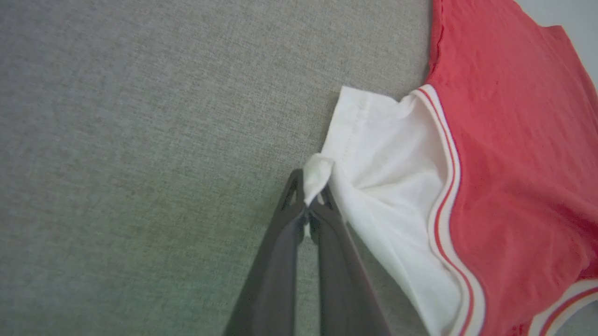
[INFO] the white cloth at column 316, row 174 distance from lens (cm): 10.3
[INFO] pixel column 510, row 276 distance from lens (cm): 16.1
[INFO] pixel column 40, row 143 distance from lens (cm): 8.9
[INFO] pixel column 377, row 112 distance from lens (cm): 14.5
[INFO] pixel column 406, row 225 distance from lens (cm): 13.8
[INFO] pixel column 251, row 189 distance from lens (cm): 11.3
